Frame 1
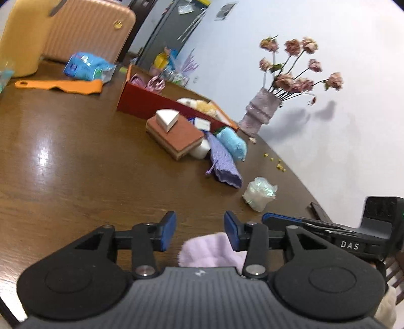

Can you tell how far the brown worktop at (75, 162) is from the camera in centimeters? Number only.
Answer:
21.2
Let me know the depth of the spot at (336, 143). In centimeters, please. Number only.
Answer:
70.6
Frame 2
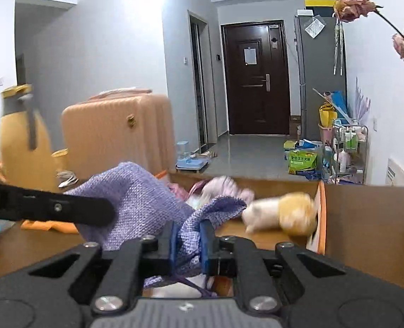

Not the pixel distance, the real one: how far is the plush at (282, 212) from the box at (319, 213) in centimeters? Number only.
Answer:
6.2
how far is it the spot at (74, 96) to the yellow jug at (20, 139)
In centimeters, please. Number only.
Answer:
327.1
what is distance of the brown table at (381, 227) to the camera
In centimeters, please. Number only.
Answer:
38.8
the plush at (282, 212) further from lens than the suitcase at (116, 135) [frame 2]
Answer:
no
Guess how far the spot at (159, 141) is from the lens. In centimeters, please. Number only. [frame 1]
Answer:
35.3
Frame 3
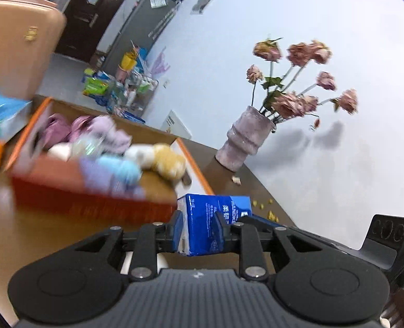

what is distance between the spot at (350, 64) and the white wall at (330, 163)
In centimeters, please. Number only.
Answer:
46.7
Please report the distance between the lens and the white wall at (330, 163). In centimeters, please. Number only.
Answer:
63.5
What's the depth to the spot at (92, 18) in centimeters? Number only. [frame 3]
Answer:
278.5
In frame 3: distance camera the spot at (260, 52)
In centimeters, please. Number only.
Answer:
38.7
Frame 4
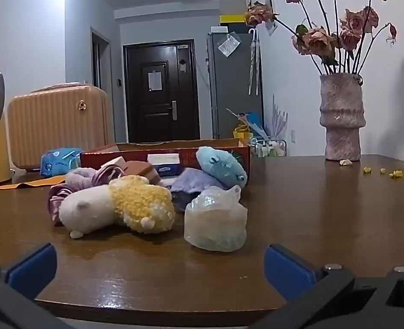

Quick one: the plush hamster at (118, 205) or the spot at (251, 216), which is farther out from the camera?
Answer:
spot at (251, 216)
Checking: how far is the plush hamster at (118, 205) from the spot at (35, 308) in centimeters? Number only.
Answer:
30.0
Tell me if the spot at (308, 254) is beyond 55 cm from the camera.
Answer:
no
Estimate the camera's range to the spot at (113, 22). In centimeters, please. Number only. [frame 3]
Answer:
311.2
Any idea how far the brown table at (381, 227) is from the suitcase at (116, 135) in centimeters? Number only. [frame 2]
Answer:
62.0
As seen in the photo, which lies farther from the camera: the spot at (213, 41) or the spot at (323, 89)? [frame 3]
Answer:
spot at (213, 41)
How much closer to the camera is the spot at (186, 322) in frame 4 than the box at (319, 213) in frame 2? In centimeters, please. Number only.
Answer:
15.4
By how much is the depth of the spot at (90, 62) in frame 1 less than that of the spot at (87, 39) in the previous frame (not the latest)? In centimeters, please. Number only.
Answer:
269.3
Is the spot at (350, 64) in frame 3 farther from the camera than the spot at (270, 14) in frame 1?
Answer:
no
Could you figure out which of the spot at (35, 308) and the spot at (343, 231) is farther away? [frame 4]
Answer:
spot at (343, 231)
